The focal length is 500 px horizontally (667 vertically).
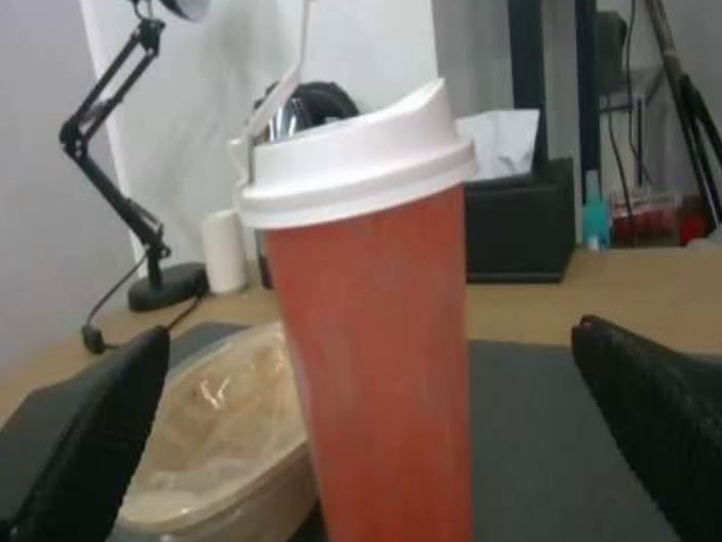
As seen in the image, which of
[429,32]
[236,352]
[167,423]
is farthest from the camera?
[429,32]

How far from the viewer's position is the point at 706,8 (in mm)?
2630

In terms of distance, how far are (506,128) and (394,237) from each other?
1.823ft

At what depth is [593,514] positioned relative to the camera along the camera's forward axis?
295 millimetres

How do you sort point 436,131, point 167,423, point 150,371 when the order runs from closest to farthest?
point 150,371
point 436,131
point 167,423

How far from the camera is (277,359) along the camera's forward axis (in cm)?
40.7

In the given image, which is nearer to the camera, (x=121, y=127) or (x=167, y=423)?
(x=167, y=423)

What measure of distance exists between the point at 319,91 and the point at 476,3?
0.295m

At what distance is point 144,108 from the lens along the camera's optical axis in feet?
3.624

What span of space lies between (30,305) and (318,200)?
120.7 cm

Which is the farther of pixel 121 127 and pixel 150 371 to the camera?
pixel 121 127

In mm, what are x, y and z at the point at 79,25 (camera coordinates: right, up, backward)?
(-654, 429, -1126)

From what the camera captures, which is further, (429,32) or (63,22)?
(63,22)

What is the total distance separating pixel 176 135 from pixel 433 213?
103.3cm

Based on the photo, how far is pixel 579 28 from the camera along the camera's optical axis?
1.219m

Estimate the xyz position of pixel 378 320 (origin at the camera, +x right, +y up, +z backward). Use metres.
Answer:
(0.005, -0.012, -0.158)

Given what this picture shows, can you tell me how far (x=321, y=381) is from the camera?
0.174 meters

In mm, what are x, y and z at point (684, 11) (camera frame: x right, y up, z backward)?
(1629, 982, -2635)

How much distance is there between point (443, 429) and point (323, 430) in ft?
0.142

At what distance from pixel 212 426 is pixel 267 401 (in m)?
0.050

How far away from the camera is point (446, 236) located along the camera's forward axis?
0.539 feet

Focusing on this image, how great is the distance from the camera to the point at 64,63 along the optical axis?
1.108 meters

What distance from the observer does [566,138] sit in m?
1.230
